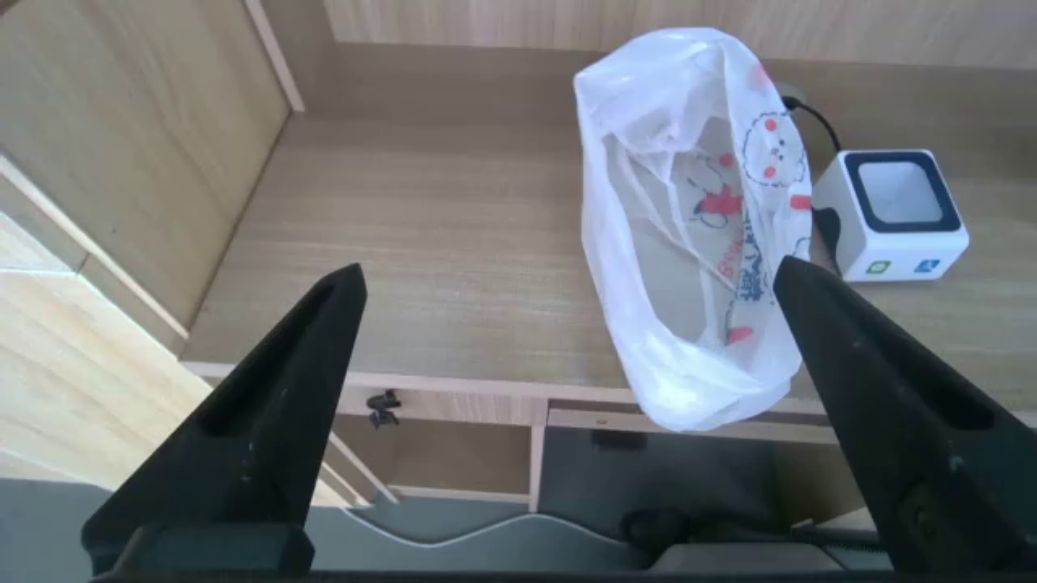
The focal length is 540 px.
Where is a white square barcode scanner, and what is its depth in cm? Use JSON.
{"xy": [891, 225], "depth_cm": 46.6}
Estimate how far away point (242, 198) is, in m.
0.548
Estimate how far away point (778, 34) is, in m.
0.664
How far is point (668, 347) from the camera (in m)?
0.364
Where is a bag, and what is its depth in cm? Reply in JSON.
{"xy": [697, 172], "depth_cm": 56.9}
